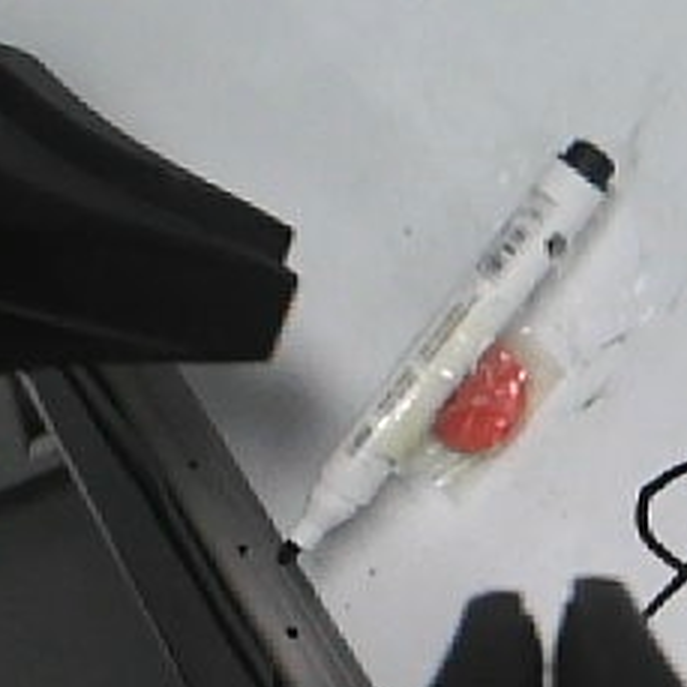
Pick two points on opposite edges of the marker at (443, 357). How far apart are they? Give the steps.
Physical size ≈ 13.8 cm
Opposite edges: (291, 556), (601, 151)
Size in pixels = √((601 - 291)² + (556 - 151)²) = 510 px
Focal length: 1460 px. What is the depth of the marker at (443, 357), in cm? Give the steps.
Distance from the camera = focal length · physical size / size in pixels = 1460 · 13.8 / 510 = 39.5 cm
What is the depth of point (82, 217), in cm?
27.8
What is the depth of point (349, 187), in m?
0.423
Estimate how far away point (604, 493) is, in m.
0.353
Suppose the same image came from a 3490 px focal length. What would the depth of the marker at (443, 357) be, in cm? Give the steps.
Distance from the camera = focal length · physical size / size in pixels = 3490 · 13.8 / 510 = 94.4 cm
